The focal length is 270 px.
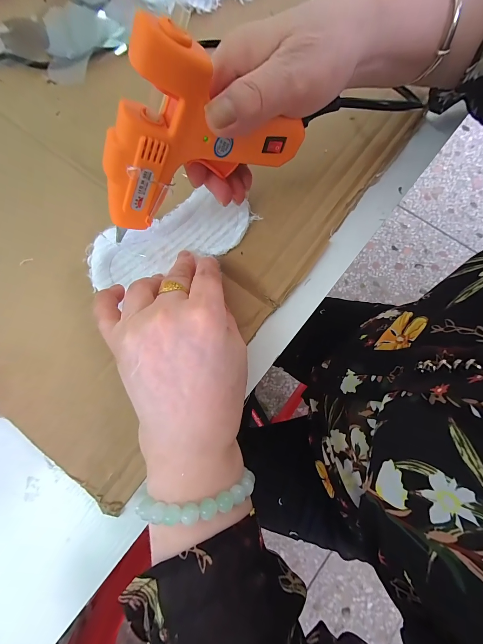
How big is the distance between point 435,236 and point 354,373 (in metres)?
1.16

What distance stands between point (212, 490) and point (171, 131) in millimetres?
198

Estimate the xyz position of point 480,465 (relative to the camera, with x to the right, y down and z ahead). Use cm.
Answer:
(11.9, 7.2, 13.6)

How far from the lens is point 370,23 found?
0.15 meters

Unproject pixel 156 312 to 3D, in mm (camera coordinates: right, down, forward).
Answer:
(-49, -5, 157)

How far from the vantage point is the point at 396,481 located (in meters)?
0.16

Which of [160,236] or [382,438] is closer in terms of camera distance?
[382,438]

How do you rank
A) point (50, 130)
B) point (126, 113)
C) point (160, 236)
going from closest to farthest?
point (126, 113) < point (160, 236) < point (50, 130)

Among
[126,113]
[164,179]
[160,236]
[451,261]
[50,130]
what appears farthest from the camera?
[451,261]

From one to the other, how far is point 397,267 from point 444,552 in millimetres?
1132

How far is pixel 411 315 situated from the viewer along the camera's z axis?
0.25 meters

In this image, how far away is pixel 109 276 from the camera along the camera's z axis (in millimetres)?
222

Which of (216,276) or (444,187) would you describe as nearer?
(216,276)

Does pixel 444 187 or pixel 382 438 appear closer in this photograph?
pixel 382 438

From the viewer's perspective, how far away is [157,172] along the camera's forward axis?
0.537 ft

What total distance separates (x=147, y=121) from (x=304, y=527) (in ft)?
1.59

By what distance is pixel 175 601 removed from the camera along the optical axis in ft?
0.45

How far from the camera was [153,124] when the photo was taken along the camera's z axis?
14.6 centimetres

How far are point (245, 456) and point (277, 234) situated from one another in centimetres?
33.6

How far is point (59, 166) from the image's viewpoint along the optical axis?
0.26m

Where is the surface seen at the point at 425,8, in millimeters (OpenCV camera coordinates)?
(113, -191, 166)

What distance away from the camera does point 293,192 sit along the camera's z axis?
24.6cm

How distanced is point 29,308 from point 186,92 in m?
0.21
